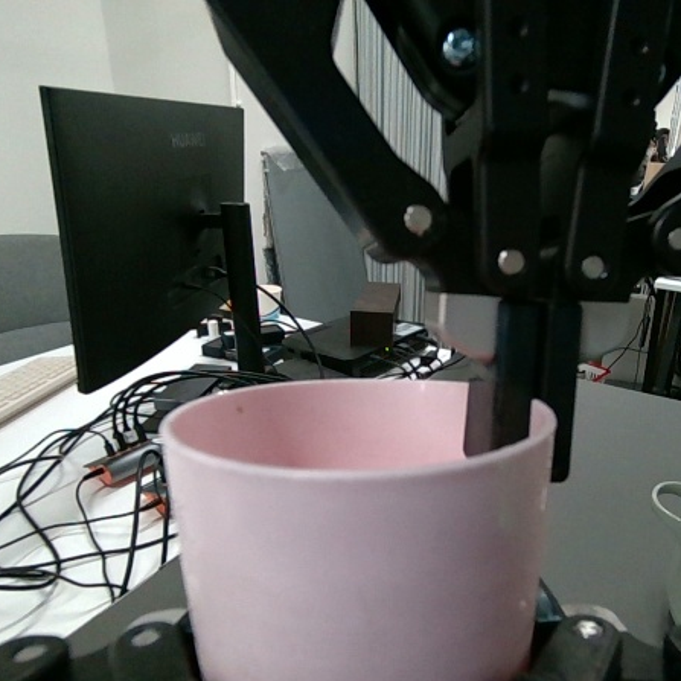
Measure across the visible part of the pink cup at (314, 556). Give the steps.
Actual size ≈ 5.6 cm
Edge pixels: (183, 556), (541, 556)
Apparent size = 541 - 183 = 358 px
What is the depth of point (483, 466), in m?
0.081
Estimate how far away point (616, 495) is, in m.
0.770
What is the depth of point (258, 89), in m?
0.115
